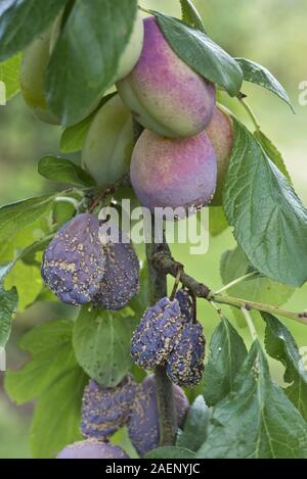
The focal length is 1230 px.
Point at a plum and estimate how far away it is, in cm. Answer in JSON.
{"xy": [167, 89], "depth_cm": 50.1}
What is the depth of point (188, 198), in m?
0.532
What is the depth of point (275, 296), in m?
0.635
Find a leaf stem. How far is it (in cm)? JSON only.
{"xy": [235, 282], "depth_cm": 58.7}
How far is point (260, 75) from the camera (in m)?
0.551
